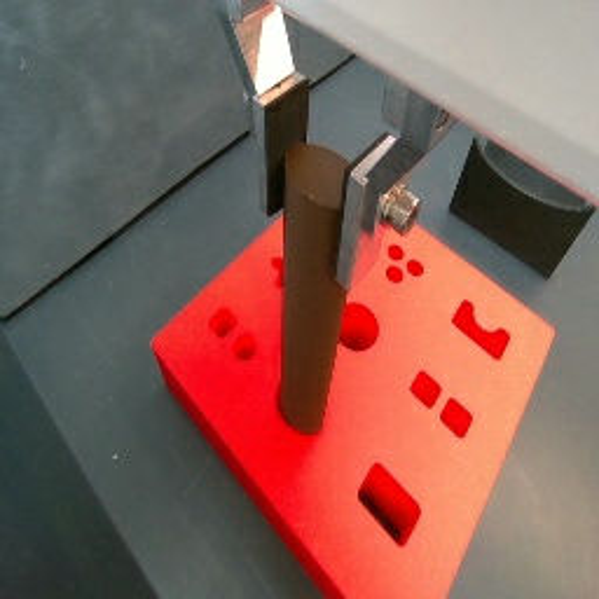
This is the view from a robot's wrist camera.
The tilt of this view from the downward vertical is 38 deg.
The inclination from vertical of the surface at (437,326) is 90 deg.
